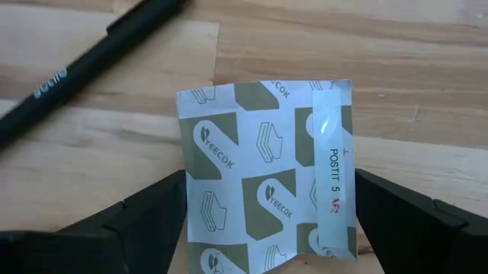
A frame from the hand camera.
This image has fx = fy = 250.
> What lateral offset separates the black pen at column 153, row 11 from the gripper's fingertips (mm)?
left by 52
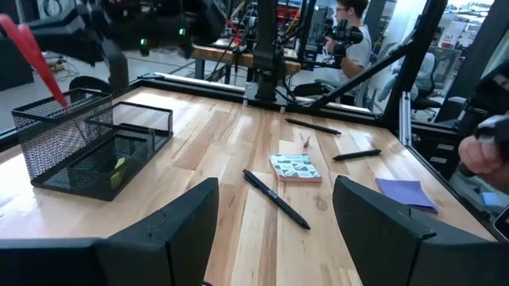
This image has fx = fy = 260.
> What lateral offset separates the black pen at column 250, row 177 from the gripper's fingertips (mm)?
left by 20
